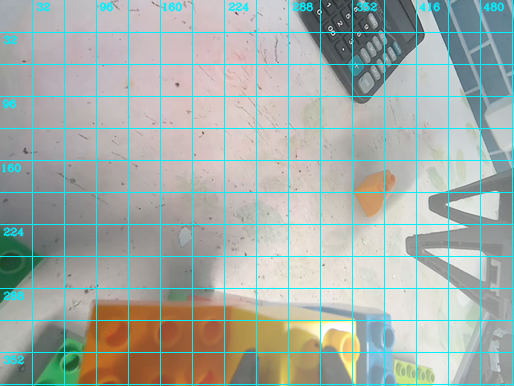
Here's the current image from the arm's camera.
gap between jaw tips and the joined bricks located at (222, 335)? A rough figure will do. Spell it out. three centimetres
